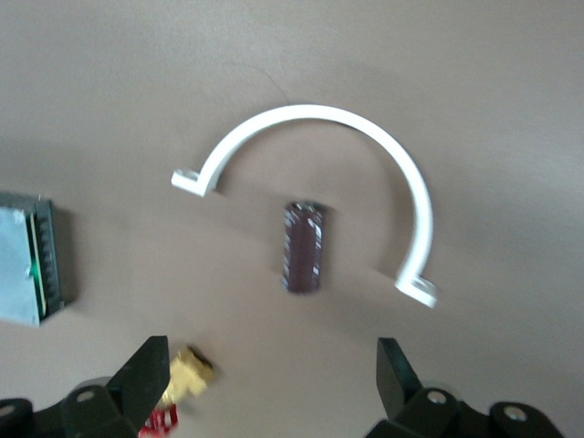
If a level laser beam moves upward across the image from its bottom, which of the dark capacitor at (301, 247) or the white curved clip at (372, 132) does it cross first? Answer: The dark capacitor
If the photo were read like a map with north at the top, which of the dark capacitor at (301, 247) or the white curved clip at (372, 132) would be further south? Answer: The dark capacitor
